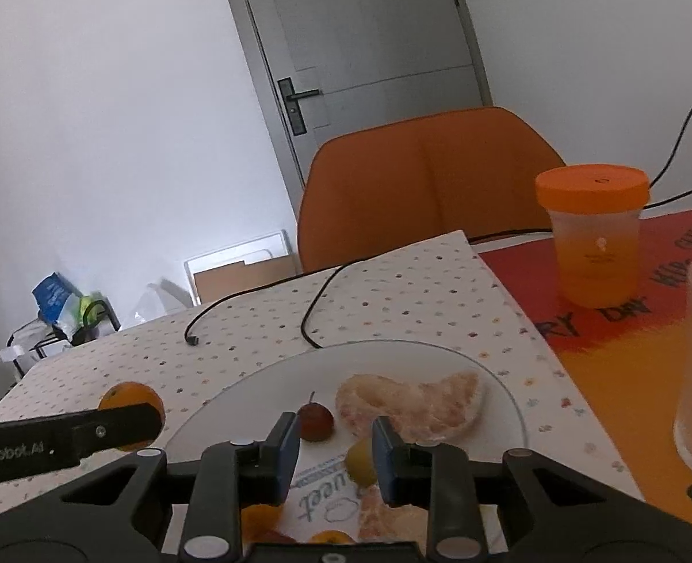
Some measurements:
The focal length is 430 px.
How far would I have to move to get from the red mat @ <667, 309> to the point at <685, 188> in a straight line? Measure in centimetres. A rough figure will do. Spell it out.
Fifty-eight centimetres
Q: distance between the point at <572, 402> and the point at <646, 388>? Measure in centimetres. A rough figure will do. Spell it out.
Six centimetres
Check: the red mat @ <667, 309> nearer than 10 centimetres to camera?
No
